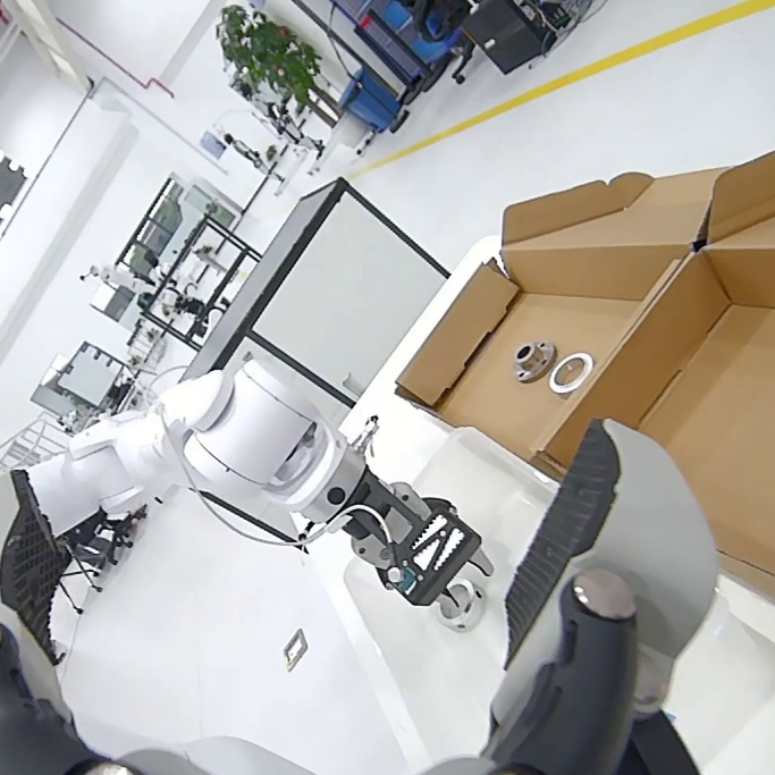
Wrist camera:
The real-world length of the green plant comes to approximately 1.02 m.
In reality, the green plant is 0.57 m wide.
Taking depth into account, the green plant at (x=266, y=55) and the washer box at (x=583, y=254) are 5.57 m apart.
